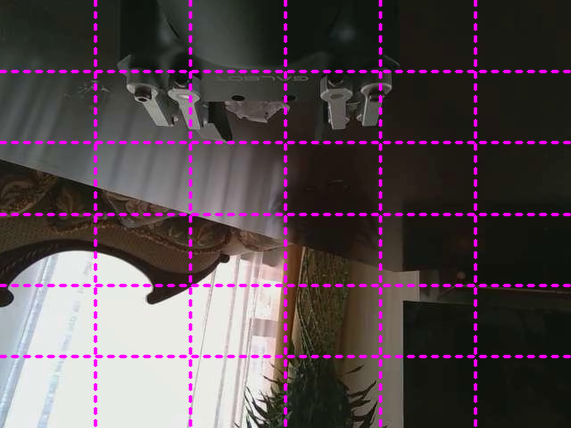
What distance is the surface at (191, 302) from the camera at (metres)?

2.26 meters.

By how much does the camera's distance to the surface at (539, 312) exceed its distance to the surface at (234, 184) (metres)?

1.59 meters.

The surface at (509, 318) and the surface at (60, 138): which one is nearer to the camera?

The surface at (60, 138).

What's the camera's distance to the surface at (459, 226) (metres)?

0.45 meters.

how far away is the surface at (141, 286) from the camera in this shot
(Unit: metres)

2.09 meters.

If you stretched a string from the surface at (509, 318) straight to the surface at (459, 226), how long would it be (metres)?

1.98 meters.

